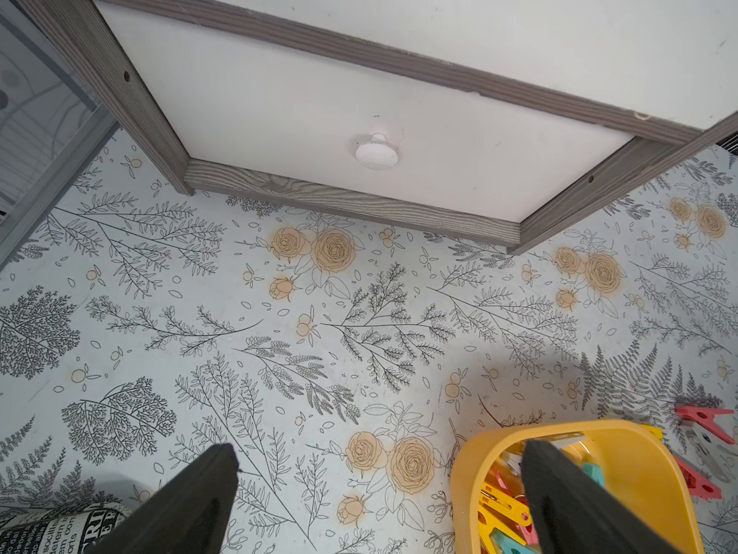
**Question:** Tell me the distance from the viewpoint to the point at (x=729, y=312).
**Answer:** 32.9 centimeters

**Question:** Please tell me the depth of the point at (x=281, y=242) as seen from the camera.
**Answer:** 27.9 centimeters

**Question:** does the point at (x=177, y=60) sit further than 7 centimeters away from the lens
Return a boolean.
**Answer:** true

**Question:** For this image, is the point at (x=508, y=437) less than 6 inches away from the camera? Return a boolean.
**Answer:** false

